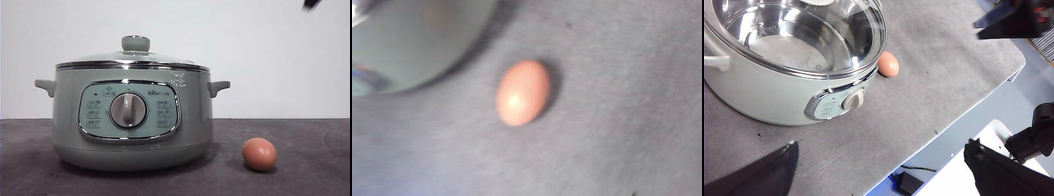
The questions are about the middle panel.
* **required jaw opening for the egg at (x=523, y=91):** 4.6 cm
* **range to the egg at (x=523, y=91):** 28.9 cm
